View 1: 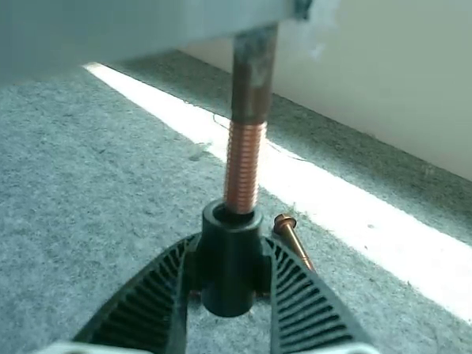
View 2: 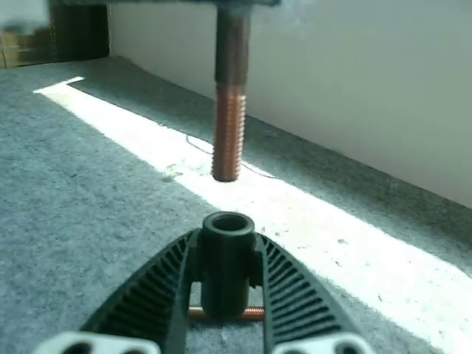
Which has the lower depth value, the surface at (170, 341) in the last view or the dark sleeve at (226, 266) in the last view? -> The surface at (170, 341) in the last view, by the look of it.
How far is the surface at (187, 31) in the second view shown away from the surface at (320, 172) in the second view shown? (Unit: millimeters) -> Approximately 342mm.
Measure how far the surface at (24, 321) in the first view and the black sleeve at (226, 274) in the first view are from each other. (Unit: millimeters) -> Somewhere around 178mm.
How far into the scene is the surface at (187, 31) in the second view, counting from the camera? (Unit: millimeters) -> Estimated at 569mm.
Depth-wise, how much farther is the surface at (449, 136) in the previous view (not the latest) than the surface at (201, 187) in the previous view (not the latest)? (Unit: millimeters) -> The surface at (449, 136) in the previous view (not the latest) is 73mm farther back.
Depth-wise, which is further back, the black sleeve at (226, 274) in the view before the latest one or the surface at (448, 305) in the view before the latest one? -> The surface at (448, 305) in the view before the latest one is the more distant one.
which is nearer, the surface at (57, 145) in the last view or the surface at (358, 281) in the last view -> Going with the surface at (358, 281) in the last view.
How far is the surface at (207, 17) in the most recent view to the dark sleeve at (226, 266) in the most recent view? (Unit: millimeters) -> Somewhere around 509mm.
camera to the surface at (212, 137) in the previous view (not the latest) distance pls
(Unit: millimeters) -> I'd estimate 425mm.
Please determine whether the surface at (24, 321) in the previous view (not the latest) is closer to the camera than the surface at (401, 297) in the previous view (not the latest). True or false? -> true
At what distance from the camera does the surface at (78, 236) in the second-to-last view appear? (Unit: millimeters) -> About 279mm.
